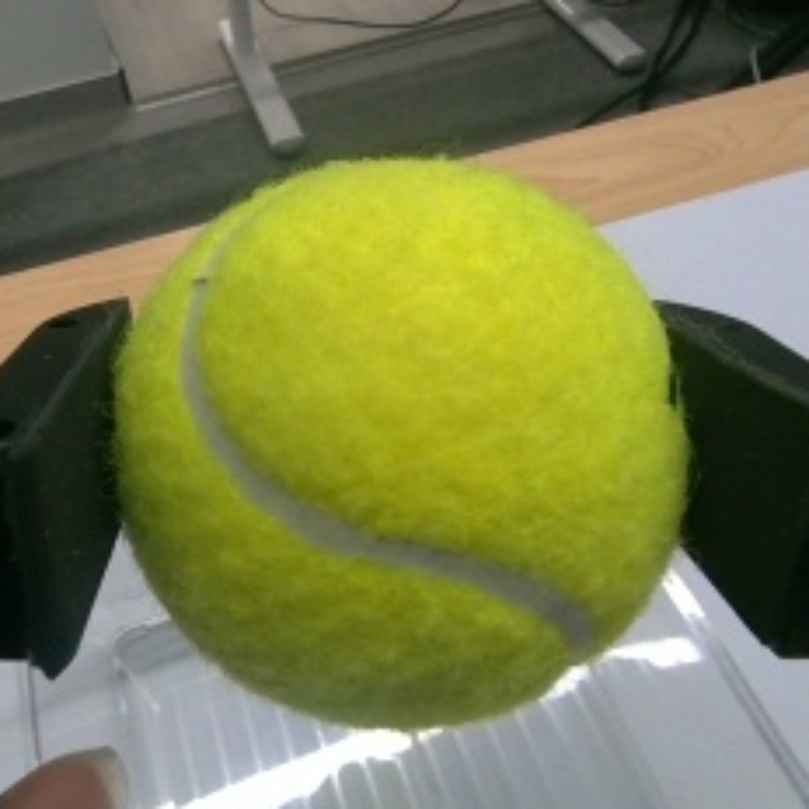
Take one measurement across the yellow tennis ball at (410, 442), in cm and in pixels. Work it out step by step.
Real size ≈ 6.9 cm
Opposite edges: (116, 442), (685, 442)
Apparent size = 685 - 116 = 569 px
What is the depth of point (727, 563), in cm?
9.1
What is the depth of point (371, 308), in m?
0.08
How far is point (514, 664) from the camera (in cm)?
8.3
